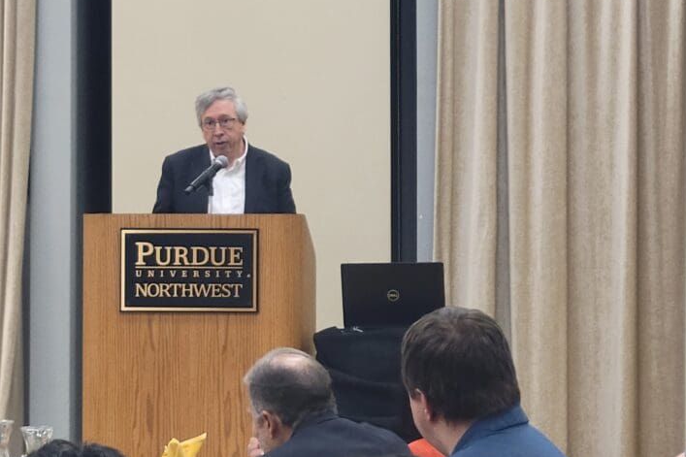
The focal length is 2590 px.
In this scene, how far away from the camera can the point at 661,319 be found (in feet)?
33.4

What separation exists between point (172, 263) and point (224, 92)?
6.51 ft

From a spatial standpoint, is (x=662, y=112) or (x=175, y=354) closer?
(x=175, y=354)

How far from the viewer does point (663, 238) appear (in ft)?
33.5

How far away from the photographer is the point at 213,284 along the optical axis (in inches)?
289

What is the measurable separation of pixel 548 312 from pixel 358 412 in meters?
2.49

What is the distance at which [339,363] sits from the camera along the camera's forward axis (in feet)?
25.8

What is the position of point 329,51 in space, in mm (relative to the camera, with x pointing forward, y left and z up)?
(11071, 58, 755)

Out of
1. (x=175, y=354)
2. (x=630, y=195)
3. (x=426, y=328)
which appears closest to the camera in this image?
(x=426, y=328)

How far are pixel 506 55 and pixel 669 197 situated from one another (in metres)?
0.87

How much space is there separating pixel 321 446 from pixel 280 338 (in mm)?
1815

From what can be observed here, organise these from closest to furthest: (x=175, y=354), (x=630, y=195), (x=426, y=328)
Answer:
(x=426, y=328)
(x=175, y=354)
(x=630, y=195)

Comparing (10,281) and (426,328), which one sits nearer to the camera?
(426,328)

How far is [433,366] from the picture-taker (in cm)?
515

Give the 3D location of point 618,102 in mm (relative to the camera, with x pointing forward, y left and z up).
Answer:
(10243, -1088, 498)

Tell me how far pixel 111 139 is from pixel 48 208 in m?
0.52

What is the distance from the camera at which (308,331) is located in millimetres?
8207

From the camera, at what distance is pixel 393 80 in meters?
11.0

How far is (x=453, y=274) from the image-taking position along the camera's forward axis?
1050 cm

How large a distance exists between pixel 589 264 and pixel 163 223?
10.7ft

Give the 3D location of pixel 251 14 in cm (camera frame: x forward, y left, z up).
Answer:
(1116, 39, 92)

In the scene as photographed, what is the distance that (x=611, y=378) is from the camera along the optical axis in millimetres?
10219

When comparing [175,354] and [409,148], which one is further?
[409,148]
